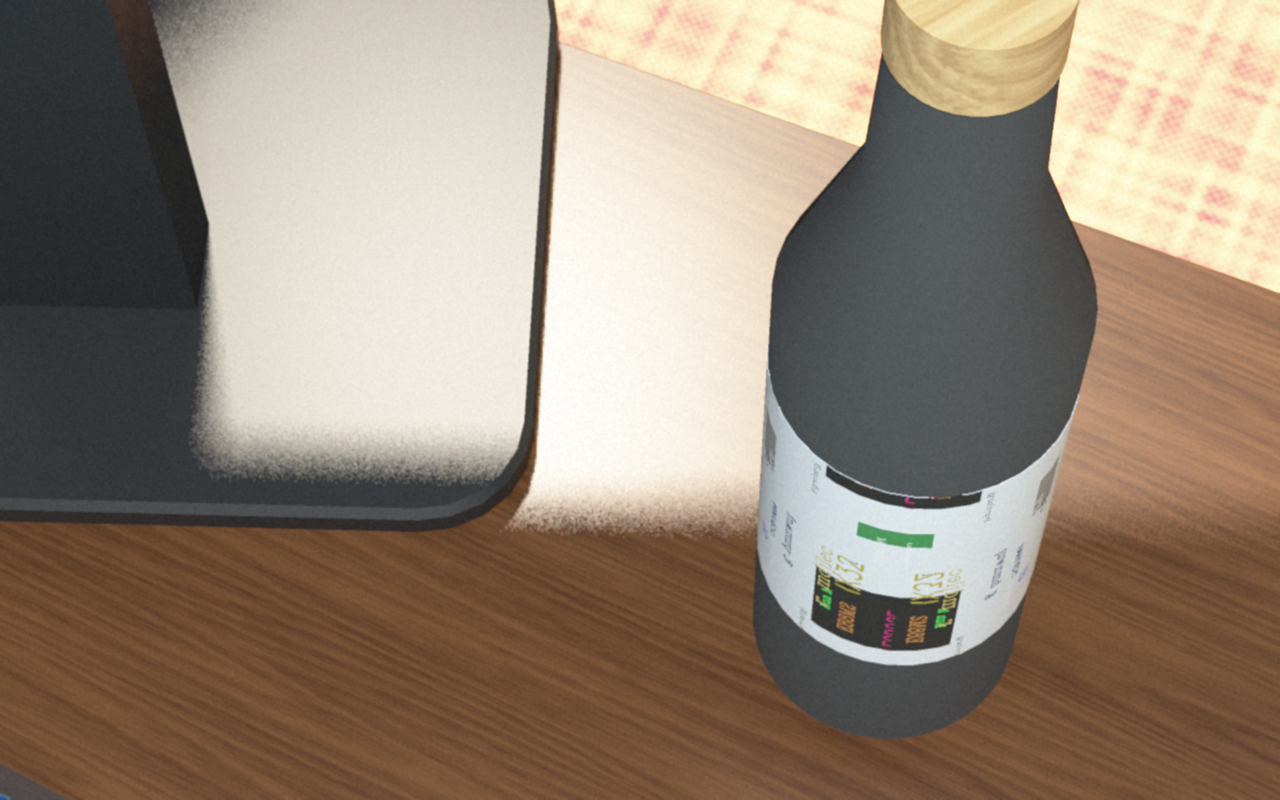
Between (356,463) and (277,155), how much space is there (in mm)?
91

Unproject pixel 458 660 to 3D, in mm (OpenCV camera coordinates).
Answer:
(-41, 59, 605)

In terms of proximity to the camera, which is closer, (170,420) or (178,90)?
(170,420)

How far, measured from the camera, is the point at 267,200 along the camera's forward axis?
656 mm

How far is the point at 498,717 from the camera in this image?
1.960 ft

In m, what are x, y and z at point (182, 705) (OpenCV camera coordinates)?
(-0.103, 0.069, 0.600)

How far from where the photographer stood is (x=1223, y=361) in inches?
25.27

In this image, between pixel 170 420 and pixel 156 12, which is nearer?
pixel 170 420

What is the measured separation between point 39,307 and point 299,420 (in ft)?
0.237

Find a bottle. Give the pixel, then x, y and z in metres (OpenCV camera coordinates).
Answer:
(922,377), at (0.050, -0.004, 0.466)

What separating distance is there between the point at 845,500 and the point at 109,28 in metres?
0.181

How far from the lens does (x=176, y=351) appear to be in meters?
0.635

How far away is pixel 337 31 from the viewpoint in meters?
0.682

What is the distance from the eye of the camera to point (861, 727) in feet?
1.936

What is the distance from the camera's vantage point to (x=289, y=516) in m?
0.614

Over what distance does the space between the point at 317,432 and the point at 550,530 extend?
59 millimetres

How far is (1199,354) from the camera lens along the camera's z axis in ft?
2.109

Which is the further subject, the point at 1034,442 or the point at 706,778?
the point at 706,778
